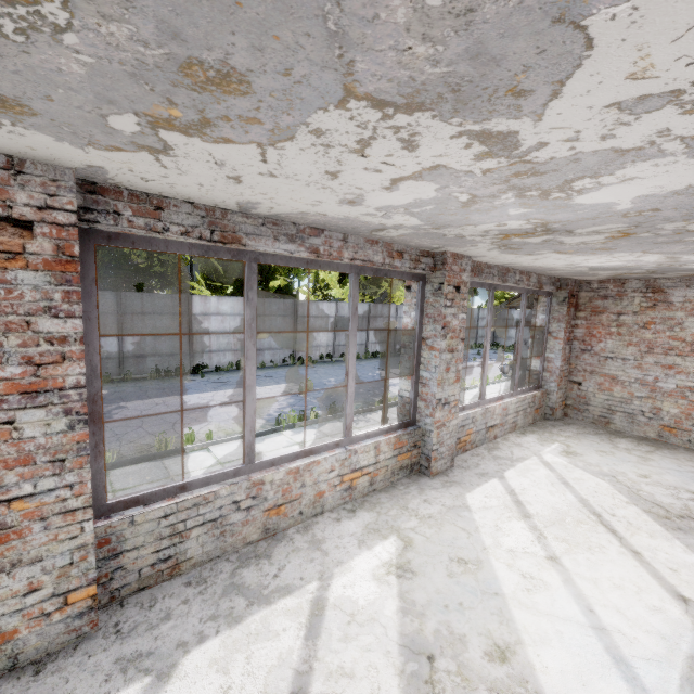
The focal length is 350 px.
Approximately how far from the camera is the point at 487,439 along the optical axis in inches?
252

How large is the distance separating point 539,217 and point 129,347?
16829 millimetres

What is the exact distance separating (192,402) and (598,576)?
11.7 metres

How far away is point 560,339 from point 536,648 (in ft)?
21.6

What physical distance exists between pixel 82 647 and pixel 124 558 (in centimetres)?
54

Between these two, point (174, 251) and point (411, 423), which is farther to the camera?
point (411, 423)

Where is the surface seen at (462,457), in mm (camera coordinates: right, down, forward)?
(1920, 1830, 5770)

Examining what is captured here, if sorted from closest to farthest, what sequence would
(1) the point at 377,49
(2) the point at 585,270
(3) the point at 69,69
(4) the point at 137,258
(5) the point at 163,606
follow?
(1) the point at 377,49 → (3) the point at 69,69 → (5) the point at 163,606 → (2) the point at 585,270 → (4) the point at 137,258

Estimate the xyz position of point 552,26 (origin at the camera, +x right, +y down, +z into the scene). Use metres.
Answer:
(0.55, -0.85, 0.92)

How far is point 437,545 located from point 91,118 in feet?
13.9

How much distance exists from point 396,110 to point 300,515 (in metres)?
3.82

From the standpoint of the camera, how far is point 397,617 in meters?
2.75

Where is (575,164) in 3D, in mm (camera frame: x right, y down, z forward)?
(1166, -933, 1772)

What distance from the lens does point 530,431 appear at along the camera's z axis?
7.16 m

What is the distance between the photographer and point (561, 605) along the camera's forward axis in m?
2.93

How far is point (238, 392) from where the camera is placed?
13.7m

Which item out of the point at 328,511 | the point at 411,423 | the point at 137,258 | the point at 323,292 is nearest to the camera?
the point at 328,511

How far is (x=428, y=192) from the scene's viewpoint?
2303 mm

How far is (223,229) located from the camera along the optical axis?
116 inches

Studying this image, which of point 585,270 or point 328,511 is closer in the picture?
point 328,511

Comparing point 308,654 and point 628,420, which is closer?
point 308,654

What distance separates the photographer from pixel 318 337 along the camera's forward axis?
848 inches

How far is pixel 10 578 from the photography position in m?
2.19
